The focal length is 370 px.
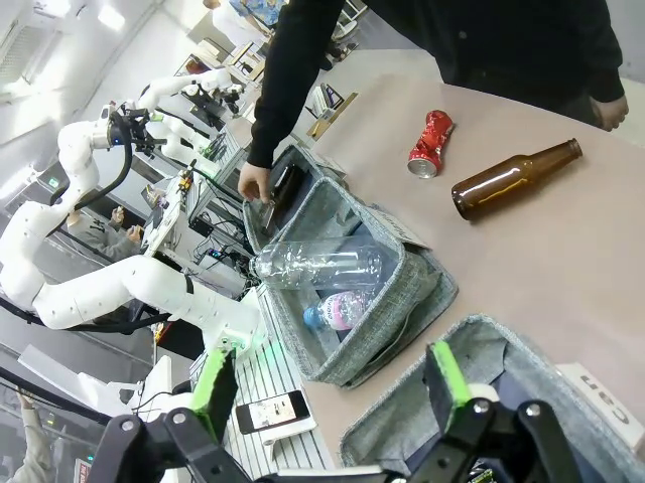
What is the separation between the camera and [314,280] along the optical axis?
592 mm

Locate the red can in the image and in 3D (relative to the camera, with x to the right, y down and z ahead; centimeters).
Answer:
[430, 144], at (18.4, -18.0, 58.4)

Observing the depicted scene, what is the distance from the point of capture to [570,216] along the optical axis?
1.219 ft

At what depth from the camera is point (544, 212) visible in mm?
403

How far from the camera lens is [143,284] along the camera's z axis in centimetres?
81.3

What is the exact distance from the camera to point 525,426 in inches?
3.30

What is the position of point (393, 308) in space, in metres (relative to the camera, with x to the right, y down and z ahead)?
(0.083, 0.069, 0.417)

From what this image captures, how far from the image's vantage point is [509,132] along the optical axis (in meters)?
0.506

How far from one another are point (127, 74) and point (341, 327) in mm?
5587

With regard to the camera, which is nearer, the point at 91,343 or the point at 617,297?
the point at 617,297

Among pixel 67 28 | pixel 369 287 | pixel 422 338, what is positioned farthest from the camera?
pixel 67 28

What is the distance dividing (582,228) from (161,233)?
248.2cm

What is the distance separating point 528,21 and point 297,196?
2.137ft

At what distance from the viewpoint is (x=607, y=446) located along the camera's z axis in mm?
184

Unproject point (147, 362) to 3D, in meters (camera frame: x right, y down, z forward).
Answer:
(-2.191, 1.414, 4.032)

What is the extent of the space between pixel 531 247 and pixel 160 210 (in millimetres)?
2856

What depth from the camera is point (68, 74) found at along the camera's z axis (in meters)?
3.185

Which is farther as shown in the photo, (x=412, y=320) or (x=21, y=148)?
(x=21, y=148)
